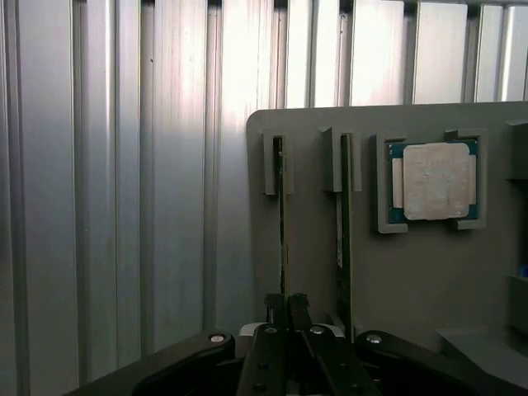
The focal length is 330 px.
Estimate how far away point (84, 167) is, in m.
0.198
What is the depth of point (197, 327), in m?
0.206
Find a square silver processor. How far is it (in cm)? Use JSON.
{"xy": [439, 175], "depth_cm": 18.3}
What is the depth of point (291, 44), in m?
0.197
